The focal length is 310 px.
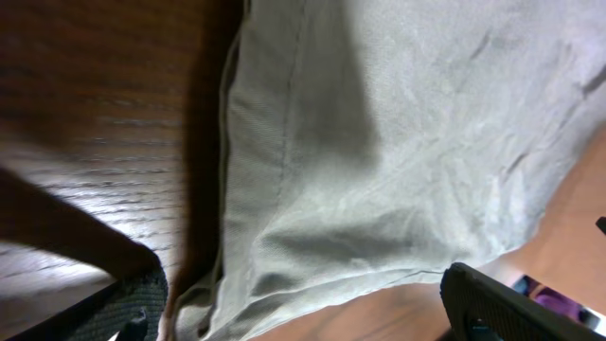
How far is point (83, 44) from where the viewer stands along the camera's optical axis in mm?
63

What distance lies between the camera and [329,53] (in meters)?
0.104

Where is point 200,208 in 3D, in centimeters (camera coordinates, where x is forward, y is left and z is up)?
(9.7, 3.3, -1.2)

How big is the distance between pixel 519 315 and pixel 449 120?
0.132 meters

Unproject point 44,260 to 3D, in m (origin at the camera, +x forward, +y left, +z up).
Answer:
(0.074, 0.063, -0.022)

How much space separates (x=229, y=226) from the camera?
102mm

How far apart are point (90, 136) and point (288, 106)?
0.056 m

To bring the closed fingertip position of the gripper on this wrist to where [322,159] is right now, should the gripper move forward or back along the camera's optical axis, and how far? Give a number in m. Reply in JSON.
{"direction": "forward", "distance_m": 0.024}

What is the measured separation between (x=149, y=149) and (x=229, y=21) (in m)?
0.040

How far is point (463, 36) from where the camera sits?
15.3 cm

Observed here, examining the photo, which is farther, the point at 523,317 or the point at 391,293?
the point at 391,293

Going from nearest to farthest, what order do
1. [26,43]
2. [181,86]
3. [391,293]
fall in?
[26,43] < [181,86] < [391,293]

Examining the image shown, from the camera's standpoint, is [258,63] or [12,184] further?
[258,63]

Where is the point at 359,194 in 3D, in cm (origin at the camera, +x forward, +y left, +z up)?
(14.7, -2.6, -1.1)

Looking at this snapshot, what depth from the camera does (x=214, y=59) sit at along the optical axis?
0.267 feet

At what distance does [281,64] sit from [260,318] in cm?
10.7

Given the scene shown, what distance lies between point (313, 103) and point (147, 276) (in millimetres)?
75

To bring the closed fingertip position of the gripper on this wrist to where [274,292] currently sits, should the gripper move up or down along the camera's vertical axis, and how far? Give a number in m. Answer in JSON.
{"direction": "down", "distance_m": 0.018}

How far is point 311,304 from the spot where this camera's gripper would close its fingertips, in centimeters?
7.8

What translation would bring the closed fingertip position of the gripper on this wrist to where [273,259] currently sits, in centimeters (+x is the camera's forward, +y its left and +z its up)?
(3.0, 1.2, -0.2)

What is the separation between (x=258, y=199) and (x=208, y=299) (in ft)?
0.135

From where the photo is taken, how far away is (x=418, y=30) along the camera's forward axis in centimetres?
13.0

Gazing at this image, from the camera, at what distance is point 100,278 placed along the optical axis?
85 mm

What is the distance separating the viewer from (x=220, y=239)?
0.342 feet

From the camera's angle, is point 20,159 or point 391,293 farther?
point 391,293

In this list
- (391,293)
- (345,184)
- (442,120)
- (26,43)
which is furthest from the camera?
(391,293)

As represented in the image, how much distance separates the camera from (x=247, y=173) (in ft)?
0.328
